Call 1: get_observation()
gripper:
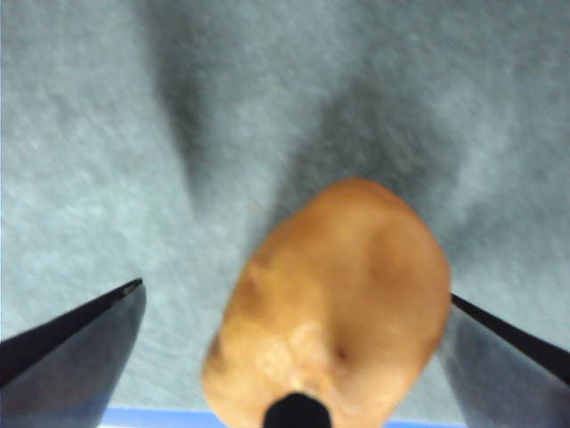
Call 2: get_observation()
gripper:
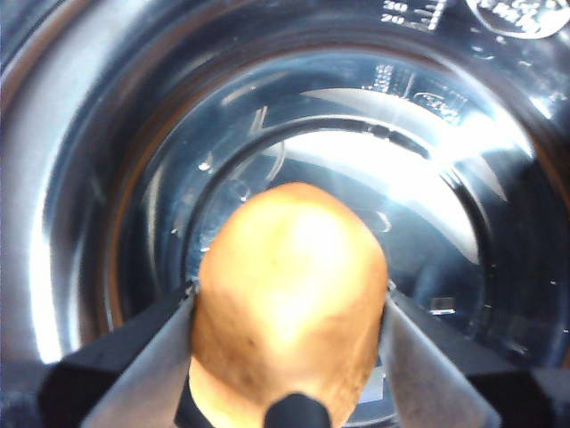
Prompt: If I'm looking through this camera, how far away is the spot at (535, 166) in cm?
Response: 16.1cm

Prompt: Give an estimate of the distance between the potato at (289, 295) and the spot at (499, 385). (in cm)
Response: 4.6cm

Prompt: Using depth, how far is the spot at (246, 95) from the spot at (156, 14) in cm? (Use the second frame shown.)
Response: 5.3cm

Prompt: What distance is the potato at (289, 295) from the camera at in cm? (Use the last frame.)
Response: 9.6cm

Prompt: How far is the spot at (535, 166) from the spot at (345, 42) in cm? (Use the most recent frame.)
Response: 9.0cm

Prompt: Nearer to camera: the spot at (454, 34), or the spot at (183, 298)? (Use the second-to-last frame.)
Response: The spot at (454, 34)

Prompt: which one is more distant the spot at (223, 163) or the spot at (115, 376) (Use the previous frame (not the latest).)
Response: The spot at (223, 163)

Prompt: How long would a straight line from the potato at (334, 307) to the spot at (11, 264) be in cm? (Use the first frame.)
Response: 17.8cm

